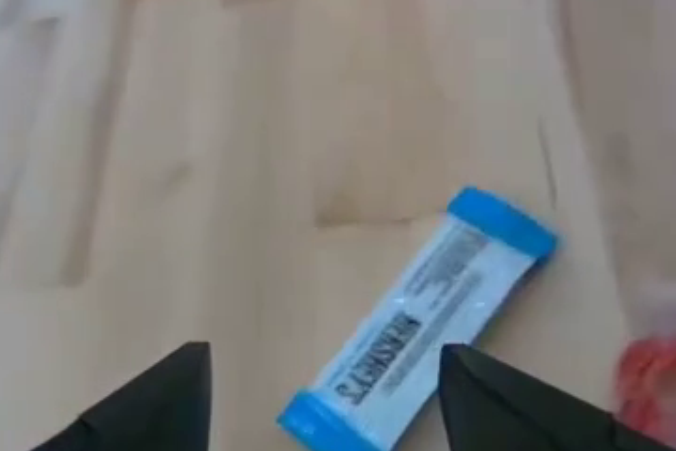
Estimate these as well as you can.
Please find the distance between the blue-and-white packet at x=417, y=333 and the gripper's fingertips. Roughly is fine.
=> I estimate 3in.
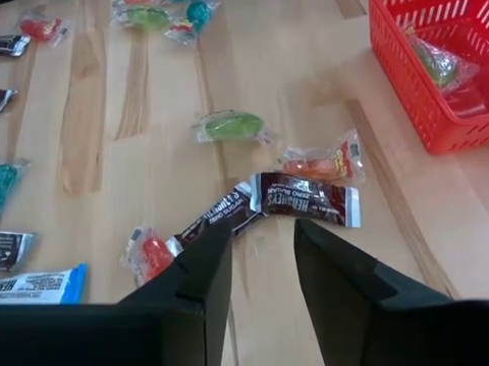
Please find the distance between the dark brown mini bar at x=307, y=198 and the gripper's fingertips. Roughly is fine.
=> I estimate 4in.
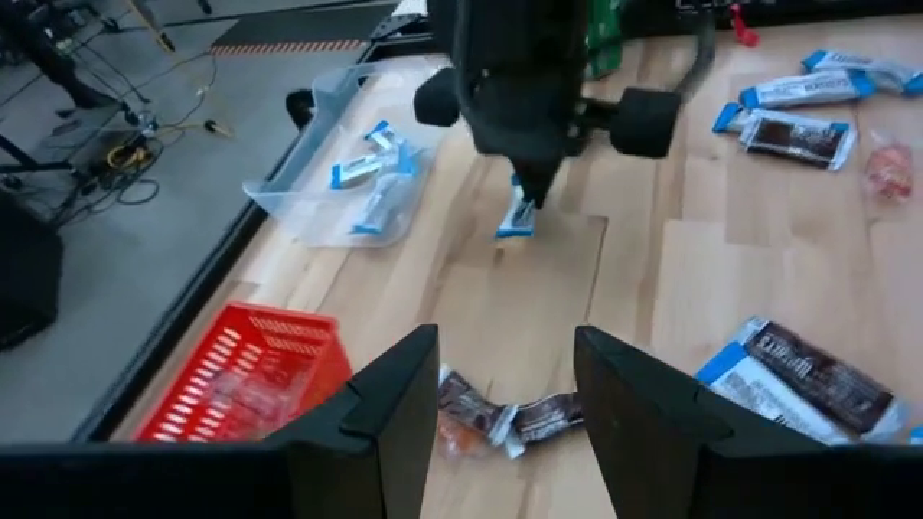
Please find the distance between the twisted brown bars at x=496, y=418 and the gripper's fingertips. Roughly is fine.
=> I estimate 8in.
